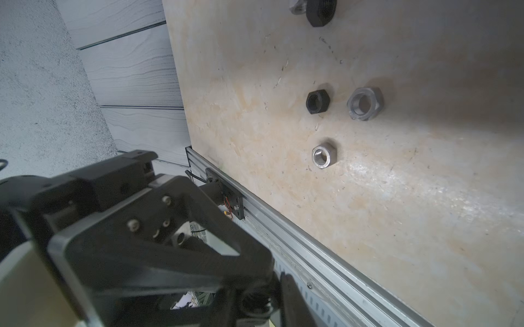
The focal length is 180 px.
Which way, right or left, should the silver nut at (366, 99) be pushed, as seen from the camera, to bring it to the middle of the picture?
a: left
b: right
a

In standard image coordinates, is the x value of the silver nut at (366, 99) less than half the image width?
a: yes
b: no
b

